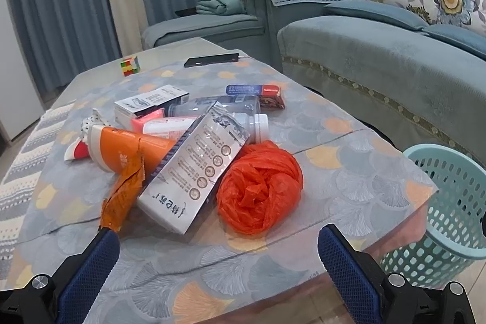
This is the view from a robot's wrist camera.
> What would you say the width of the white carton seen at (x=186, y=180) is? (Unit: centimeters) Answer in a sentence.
The white carton seen at (x=186, y=180) measures 5.1 cm across.
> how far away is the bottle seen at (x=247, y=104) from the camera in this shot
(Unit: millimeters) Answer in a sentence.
The bottle seen at (x=247, y=104) appears at a camera distance of 349 mm.
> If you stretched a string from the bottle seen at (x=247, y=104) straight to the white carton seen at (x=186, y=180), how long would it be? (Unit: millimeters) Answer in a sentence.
The straight-line distance between the bottle seen at (x=247, y=104) and the white carton seen at (x=186, y=180) is 168 mm.
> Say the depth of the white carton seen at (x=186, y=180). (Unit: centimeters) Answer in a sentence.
The distance between the lens and the white carton seen at (x=186, y=180) is 23.4 cm.
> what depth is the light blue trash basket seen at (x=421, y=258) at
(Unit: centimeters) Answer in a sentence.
In camera coordinates, the light blue trash basket seen at (x=421, y=258) has a depth of 27.2 cm.
